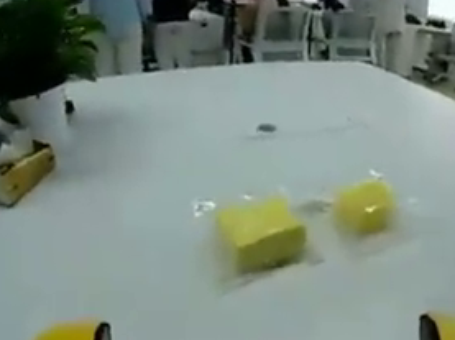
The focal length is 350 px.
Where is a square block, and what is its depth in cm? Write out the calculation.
Location: (260, 234)
Endpoints: (221, 243), (305, 225)
Size in pixels = sqrt((305 - 221)^2 + (243 - 225)^2) = 86 px
Real size: about 9.6 cm
Depth = focal length * real size / size in pixels = 350 * 9.6 / 86 = 39.1 cm
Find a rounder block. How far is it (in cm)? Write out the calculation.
Location: (365, 204)
Endpoints: (357, 184), (374, 234)
Size in pixels = sqrt((374 - 357)^2 + (234 - 184)^2) = 53 px
Real size: about 7.2 cm
Depth = focal length * real size / size in pixels = 350 * 7.2 / 53 = 47.5 cm
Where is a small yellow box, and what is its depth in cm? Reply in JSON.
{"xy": [17, 173], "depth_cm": 44.2}
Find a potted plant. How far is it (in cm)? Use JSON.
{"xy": [23, 59], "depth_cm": 46.4}
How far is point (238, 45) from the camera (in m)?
3.196
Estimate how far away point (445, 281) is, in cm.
36.0
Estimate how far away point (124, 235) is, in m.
0.414
